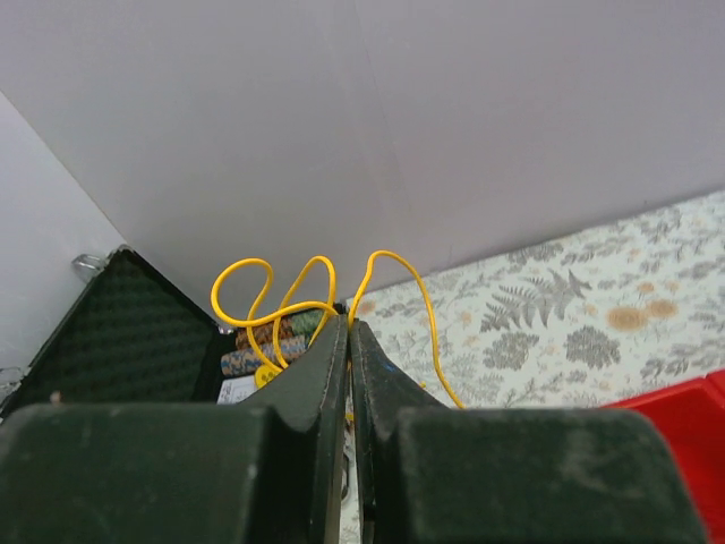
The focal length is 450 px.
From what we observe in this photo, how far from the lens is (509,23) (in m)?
0.49

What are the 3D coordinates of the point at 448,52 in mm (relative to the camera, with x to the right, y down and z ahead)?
(108, -255, 505)

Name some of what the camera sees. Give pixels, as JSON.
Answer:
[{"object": "yellow wire", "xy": [385, 253]}]

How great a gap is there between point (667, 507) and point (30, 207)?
63.5 cm

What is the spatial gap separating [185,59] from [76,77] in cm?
13.0

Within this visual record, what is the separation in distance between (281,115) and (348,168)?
0.355 ft

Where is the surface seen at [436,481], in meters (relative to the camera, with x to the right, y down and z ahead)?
(0.006, 0.014, 0.031)

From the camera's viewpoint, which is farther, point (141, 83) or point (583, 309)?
point (583, 309)

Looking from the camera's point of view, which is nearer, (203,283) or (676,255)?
(676,255)

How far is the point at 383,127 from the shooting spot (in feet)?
1.83

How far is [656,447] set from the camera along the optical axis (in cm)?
3.2

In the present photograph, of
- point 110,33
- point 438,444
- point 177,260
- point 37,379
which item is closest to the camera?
point 438,444

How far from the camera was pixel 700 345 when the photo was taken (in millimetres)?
470

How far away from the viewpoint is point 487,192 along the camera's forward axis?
621 millimetres

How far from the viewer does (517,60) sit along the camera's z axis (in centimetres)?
51.4

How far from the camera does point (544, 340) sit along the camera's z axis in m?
0.54

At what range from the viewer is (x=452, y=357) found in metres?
0.57

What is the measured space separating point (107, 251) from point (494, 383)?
541 millimetres
